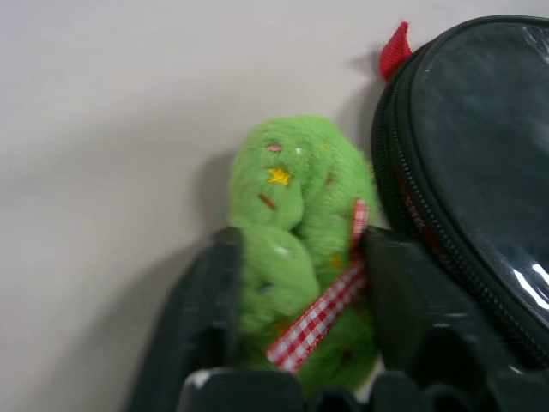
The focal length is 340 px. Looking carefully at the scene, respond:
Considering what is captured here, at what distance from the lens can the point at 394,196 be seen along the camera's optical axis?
4.35 inches

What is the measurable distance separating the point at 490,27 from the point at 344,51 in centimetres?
6.6

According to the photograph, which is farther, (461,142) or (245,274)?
(461,142)

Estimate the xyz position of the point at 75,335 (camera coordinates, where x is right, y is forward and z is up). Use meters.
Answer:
(-0.050, 0.085, -0.032)

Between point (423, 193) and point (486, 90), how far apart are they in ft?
0.236

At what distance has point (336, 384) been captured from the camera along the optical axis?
0.088m

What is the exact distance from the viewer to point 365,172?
113 millimetres

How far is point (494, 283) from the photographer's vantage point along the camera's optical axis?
9.1cm

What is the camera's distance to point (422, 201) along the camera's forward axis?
0.102 meters

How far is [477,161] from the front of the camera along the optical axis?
0.393 feet

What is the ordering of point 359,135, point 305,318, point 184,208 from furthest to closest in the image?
point 359,135, point 184,208, point 305,318

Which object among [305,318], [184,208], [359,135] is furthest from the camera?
[359,135]

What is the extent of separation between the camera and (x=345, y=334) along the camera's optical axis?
3.54 inches

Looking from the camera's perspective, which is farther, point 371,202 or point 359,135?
point 359,135

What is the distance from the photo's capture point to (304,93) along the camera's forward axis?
0.467ft

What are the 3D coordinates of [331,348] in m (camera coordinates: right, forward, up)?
(0.015, 0.088, -0.037)

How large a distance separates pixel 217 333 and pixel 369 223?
61mm

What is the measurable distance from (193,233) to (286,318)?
1.53 inches

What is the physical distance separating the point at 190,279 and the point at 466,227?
0.079 meters

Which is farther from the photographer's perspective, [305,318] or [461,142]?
[461,142]

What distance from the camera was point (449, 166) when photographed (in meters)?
0.116

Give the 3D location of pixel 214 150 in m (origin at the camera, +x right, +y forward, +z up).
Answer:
(-0.021, 0.120, 0.021)
